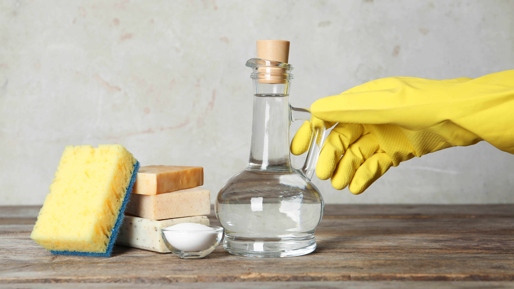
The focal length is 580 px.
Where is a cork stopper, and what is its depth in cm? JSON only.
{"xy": [274, 55], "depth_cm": 54.4}
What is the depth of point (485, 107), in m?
0.54
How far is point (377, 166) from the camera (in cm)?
61.9
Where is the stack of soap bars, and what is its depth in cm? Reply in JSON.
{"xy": [163, 205], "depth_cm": 55.9}
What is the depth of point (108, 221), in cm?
54.0
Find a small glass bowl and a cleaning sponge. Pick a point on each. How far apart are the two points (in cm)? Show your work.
Small glass bowl: pixel (192, 242), depth ≈ 52.0 cm
Cleaning sponge: pixel (87, 200), depth ≈ 54.5 cm
Gap across the image ≈ 10.8 cm
Depth gap = 54.5 - 52.0 = 2.5 cm
Straight-line distance = √(gap across the image² + depth gap²) = √(10.8² + 2.5²) = 11.1 cm
